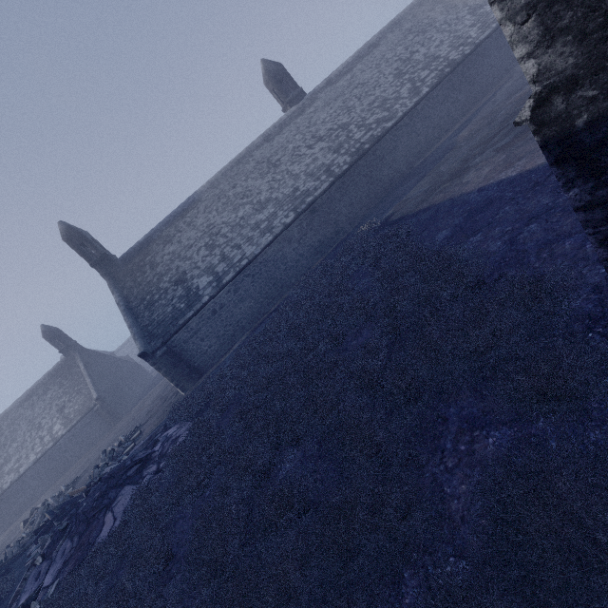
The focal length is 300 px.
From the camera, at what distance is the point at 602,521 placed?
6.23ft

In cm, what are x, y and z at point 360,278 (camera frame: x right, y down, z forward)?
(190, -85, 1021)

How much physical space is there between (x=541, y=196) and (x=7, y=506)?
45915 millimetres

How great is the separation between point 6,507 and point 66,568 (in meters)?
32.4

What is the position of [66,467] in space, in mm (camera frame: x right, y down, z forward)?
(-23610, 16323, 30281)

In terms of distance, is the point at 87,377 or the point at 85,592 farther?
the point at 87,377

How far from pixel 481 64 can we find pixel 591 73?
993 inches

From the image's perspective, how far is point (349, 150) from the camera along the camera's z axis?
63.3 feet

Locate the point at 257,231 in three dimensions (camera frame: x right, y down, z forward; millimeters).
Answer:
(-2790, -4400, 18406)

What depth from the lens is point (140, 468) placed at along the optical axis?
421 inches

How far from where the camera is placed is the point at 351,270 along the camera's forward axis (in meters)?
11.0

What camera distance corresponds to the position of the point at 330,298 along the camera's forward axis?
9.58 m

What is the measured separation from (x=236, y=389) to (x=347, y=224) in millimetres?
12801

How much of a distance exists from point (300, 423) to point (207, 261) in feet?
50.1

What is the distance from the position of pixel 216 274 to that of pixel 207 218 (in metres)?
5.00

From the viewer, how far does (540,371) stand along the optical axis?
3.04 meters

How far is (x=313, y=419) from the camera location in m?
4.96

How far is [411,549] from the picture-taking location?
2.77 meters

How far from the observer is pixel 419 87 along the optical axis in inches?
790

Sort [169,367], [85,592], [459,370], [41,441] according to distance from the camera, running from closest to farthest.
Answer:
[459,370], [85,592], [169,367], [41,441]

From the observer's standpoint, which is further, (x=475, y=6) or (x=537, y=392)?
(x=475, y=6)

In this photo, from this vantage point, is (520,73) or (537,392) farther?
(520,73)

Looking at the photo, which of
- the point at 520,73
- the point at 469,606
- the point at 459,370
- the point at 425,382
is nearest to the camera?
the point at 469,606
